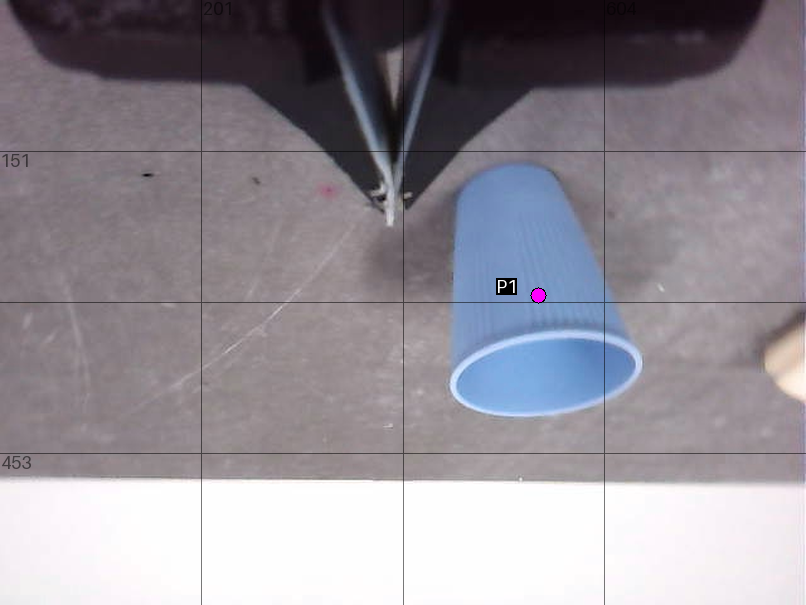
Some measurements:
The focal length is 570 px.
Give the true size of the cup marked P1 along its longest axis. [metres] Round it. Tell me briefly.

My estimate is 0.12 m.

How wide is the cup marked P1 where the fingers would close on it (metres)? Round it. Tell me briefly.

Approximately 0.07 m.

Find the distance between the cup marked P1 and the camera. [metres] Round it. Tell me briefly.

Roughly 0.23 m.

